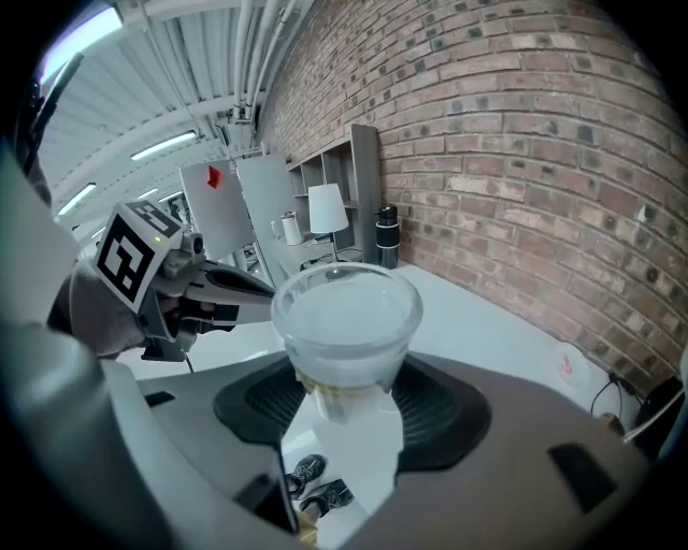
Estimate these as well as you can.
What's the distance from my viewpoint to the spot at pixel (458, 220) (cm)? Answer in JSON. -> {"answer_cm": 44.6}
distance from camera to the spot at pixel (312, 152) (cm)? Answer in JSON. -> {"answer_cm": 102.6}
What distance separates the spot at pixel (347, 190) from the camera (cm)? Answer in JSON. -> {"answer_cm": 83.8}
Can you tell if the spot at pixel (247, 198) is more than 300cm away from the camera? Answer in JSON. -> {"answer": false}
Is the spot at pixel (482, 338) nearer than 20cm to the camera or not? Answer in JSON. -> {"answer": false}
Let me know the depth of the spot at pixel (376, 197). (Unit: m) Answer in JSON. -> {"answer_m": 0.664}
